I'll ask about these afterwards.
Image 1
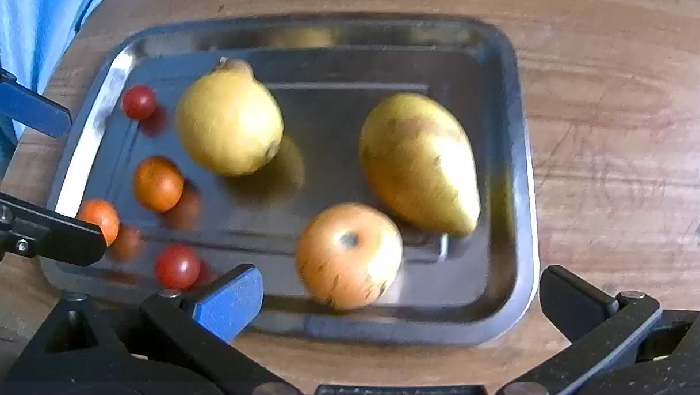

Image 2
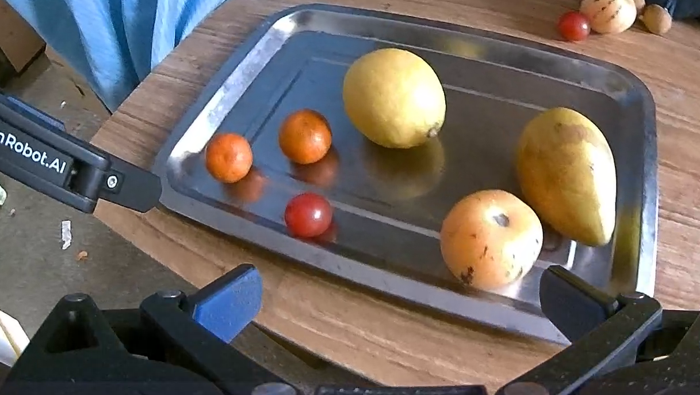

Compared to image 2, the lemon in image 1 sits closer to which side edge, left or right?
left
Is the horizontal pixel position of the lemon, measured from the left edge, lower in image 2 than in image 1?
no
